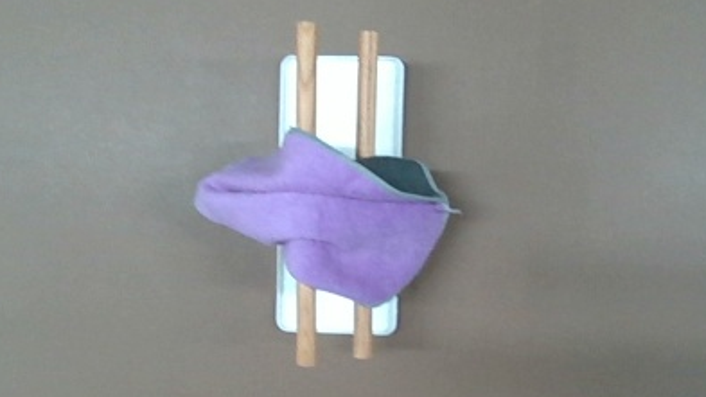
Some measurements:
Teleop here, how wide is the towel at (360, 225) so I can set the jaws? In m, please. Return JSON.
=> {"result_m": 0.094}
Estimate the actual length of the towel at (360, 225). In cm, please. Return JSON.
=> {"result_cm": 17.3}
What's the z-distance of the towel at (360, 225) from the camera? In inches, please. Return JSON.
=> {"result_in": 19.5}
